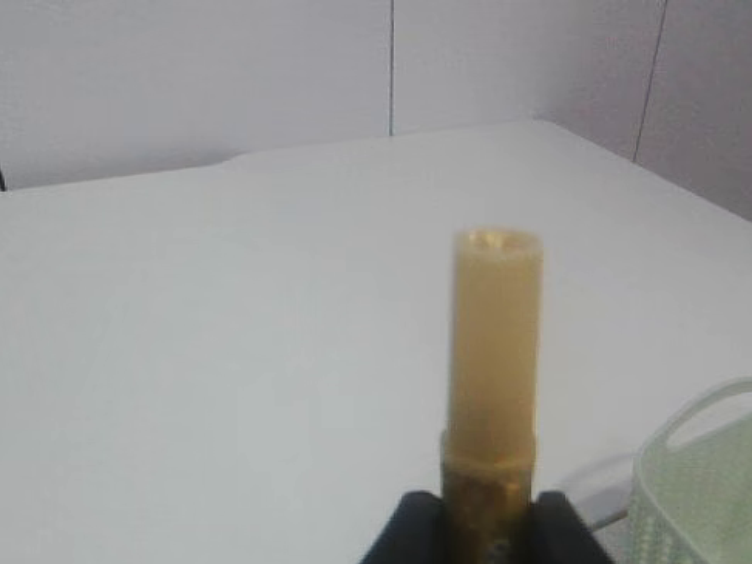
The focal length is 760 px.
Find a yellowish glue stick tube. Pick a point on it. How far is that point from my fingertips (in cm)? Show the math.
Where the fingertips would meet: pixel (483, 547), depth ≈ 12.0 cm
Yellowish glue stick tube: pixel (491, 433), depth ≈ 10.6 cm
Forward = object depth - fingertip depth = 10.6 - 12.0 = -1.4 cm
Right of the fingertips ≈ 0.1 cm
Down from the fingertips ≈ -2.0 cm
Distance = sqrt(forward^2 + right^2 + down^2) = sqrt((-1.4)^2 + 0.1^2 + (-2.0)^2) = 2.4 cm
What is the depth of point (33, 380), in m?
0.48
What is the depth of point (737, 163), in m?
1.21
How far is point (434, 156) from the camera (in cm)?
84.6
